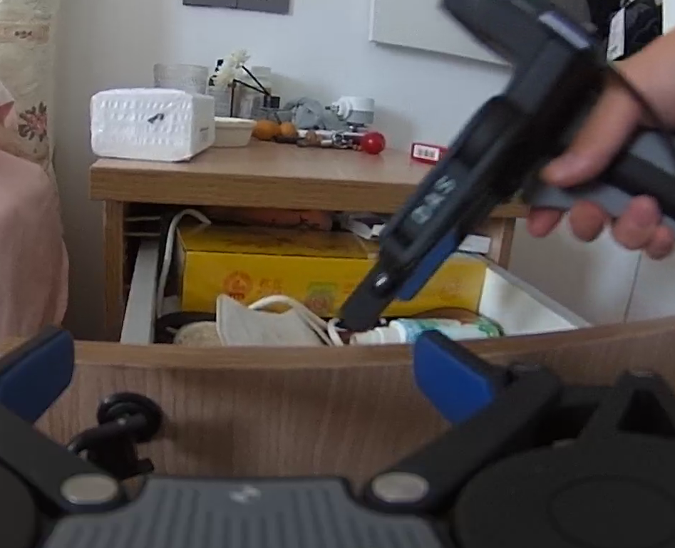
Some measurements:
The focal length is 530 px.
Depth to the surface at x=197, y=297, please.
a. 56.6 cm
b. 37.9 cm
b

How far does the camera sit from the surface at x=264, y=409?
a. 35.1 cm
b. 18.7 cm
b

Can you see whether the surface at x=411, y=271 or the surface at x=265, y=42 is farther from the camera?
a. the surface at x=265, y=42
b. the surface at x=411, y=271
a

distance from camera to the surface at x=266, y=3?
a. 75.7 cm
b. 127.6 cm
a

Give me the range from the camera to the surface at x=318, y=236.
a. 14.7 cm
b. 48.0 cm
c. 26.6 cm
b

